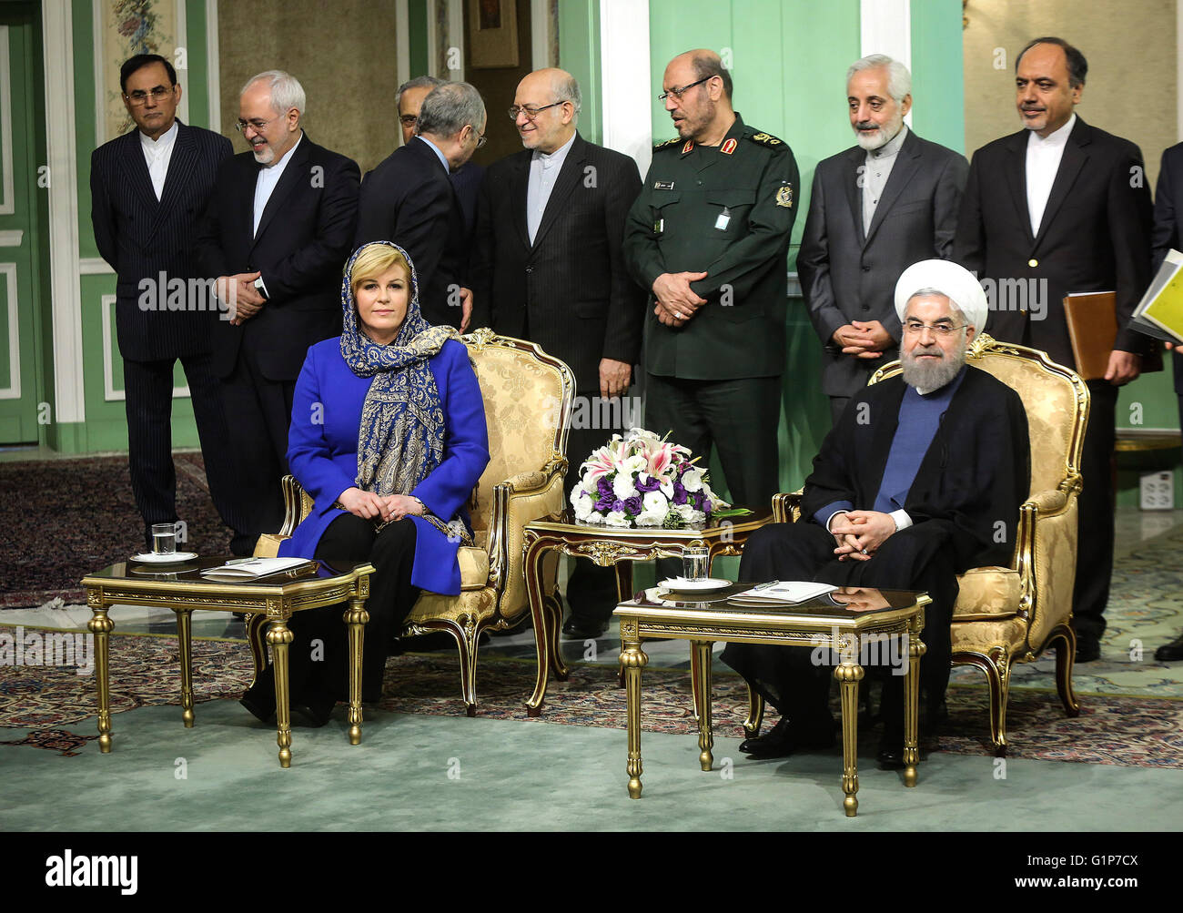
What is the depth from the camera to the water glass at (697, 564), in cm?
780.9
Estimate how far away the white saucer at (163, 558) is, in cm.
873.4
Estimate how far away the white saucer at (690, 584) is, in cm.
766.4
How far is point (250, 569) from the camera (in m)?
8.453
